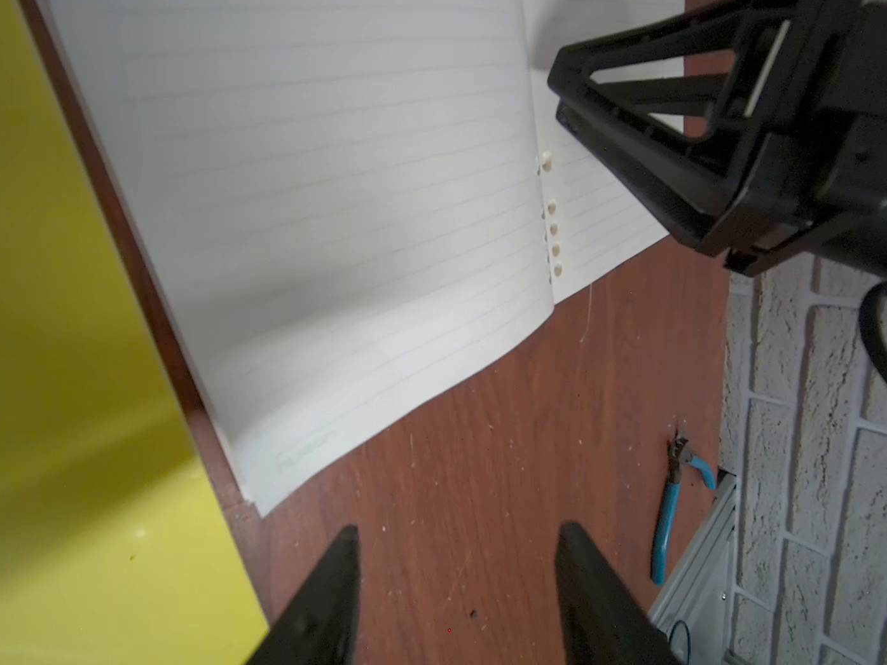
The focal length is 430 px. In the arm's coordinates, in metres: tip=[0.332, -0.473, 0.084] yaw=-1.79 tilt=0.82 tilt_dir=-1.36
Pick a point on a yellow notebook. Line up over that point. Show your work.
Yellow notebook: pixel (48, 541)
Going straight down, the gripper lands at: (333, 432)
Gap right in the image ≈ -0.068 m
Gap up in the image ≈ 0.000 m
Image right, in the arm's axes = (cos(yaw), sin(yaw)) = (cos(-1.79), sin(-1.79)) = (-0.217, -0.976)
Image up, in the arm's axes = (-sin(yaw), cos(yaw)) = (0.976, -0.217)
Move = gap right × image right + gap up × image up = -0.068 × (-0.217, -0.976) + 0.000 × (0.976, -0.217) = (0.015, 0.066) m
Goal = tip + move = (0.332, -0.473) + (0.015, 0.066) = (0.347, -0.407) m
Distance to move = √(0.015² + 0.066²) = 0.068 m
Lined up before the move (within 0.02 m)? 0.068 ≥ 0.02, so no
